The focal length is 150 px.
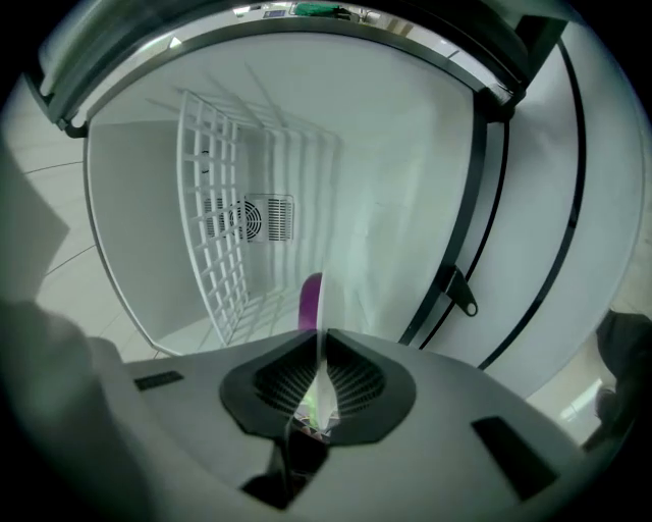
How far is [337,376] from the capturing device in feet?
0.305

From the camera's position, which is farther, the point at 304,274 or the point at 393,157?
the point at 304,274

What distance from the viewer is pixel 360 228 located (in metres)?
0.313

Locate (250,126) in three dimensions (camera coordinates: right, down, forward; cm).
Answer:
(-12.8, -22.3, 19.9)

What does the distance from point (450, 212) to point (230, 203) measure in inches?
11.80

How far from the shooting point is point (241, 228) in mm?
283

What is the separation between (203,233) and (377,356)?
0.738ft

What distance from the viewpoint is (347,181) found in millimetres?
280

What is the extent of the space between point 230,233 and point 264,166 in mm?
143

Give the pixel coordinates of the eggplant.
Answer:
(309, 300)

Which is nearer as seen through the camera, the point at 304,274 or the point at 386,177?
the point at 386,177

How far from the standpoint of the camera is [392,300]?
0.610ft

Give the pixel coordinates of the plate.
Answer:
[326,321]

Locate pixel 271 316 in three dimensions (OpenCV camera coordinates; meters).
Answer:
(-0.114, 0.123, 0.303)

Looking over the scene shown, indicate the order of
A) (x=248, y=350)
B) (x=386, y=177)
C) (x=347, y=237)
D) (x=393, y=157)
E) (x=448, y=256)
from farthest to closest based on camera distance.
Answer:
(x=347, y=237) > (x=386, y=177) > (x=393, y=157) > (x=448, y=256) > (x=248, y=350)

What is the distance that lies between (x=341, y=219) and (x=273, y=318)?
0.823ft

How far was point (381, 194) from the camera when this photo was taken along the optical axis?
0.764 ft

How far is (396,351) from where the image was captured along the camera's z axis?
75mm

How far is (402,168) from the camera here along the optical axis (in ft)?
0.565
